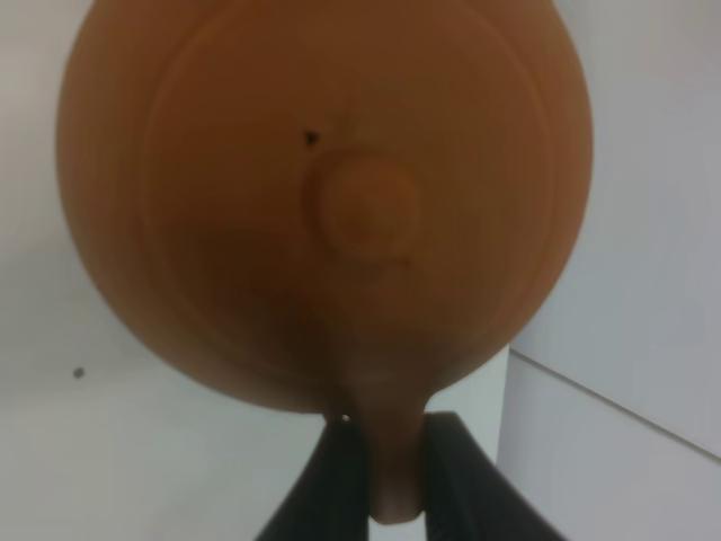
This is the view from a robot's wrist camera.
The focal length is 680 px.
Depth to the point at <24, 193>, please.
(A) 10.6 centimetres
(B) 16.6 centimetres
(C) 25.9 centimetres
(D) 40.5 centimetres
B
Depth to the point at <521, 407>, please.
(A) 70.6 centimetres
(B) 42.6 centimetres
B
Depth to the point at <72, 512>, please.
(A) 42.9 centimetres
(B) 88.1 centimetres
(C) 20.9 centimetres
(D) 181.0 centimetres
C
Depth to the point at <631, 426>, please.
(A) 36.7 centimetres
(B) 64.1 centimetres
A
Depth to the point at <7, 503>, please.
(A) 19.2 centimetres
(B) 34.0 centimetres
A
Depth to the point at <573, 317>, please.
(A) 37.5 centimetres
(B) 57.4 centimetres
A
